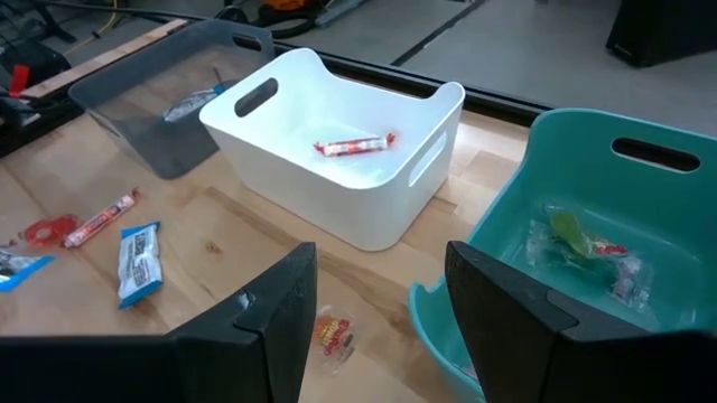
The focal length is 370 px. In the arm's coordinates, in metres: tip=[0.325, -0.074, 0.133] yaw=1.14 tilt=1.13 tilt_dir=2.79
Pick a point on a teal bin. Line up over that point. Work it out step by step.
Teal bin: pixel (627, 180)
Where the gripper would land: (417, 400)
Error right in the picture ≈ 0.162 m
Error up in the picture ≈ 0.121 m
Picture right, in the arm's axes = (cos(yaw), sin(yaw)) = (cos(1.14), sin(1.14)) = (0.418, 0.909)
Picture up, in the arm's axes = (-sin(yaw), cos(yaw)) = (-0.909, 0.418)
Move = error right × picture right + error up × picture up = 0.162 × (0.418, 0.909) + 0.121 × (-0.909, 0.418) = (-0.042, 0.198) m
New position = tip + move = (0.325, -0.074) + (-0.042, 0.198) = (0.283, 0.124) m
Distance to move = √((-0.042)² + 0.198²) = 0.202 m
Already lined up (within 0.02 m)? 0.202 ≥ 0.02, so no
